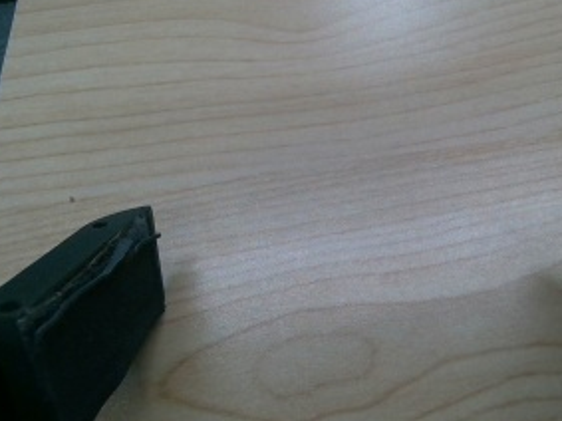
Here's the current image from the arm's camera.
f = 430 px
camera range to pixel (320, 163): 11.8 centimeters
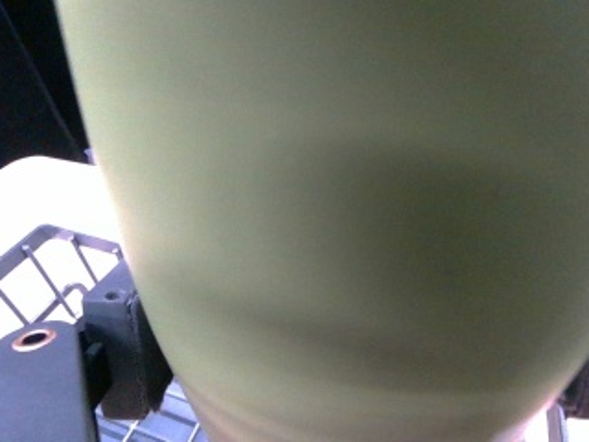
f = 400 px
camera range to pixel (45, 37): 89.9 centimeters
